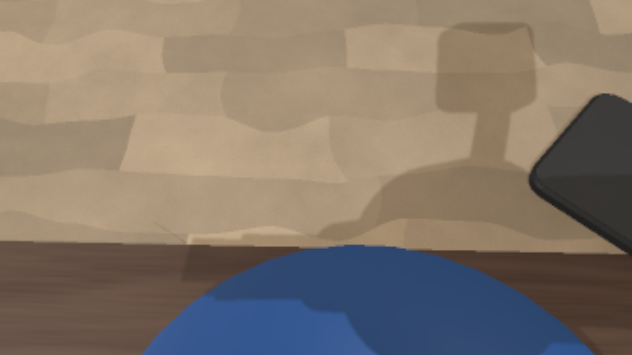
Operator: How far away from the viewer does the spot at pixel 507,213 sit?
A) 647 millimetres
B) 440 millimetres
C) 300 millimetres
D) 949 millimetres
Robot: C
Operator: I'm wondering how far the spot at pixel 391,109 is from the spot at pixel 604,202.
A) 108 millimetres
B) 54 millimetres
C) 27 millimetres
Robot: A
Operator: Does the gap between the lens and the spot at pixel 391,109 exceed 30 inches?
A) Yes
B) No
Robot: B
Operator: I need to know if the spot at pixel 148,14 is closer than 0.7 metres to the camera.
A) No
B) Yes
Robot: B
